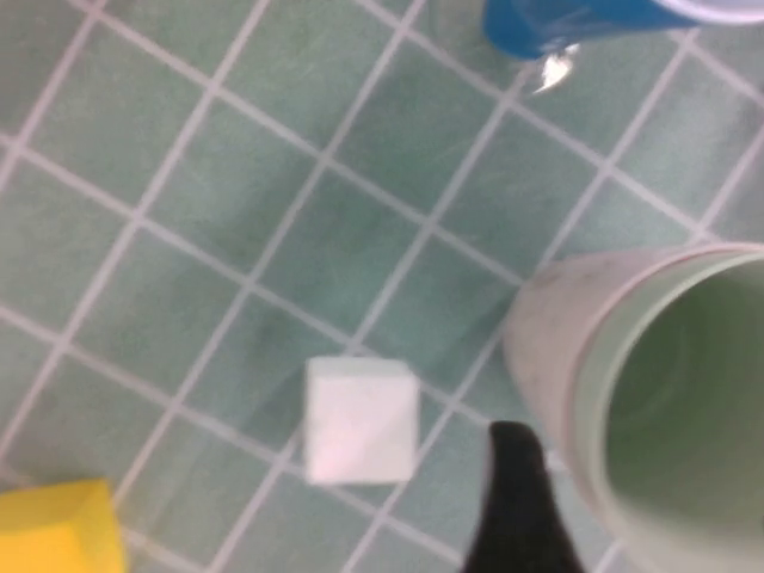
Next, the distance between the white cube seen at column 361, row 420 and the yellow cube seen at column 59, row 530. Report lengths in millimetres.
About 91 millimetres.

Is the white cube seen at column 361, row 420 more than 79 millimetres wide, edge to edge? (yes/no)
No.

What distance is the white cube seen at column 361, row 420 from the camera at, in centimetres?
About 22.2 centimetres.

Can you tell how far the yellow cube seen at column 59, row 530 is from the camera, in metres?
About 0.209 metres.

